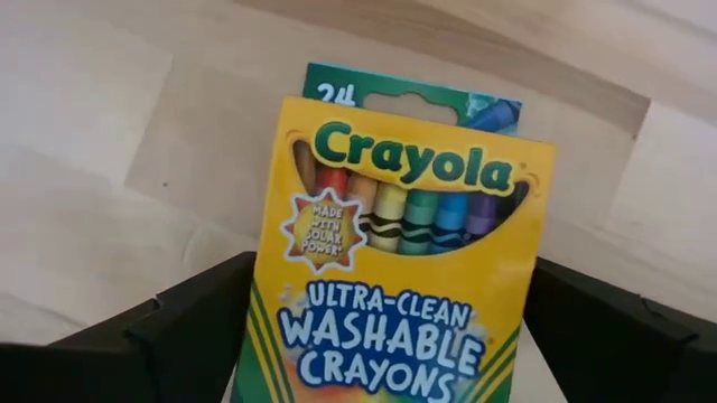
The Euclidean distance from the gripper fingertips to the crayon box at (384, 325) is 28 mm.
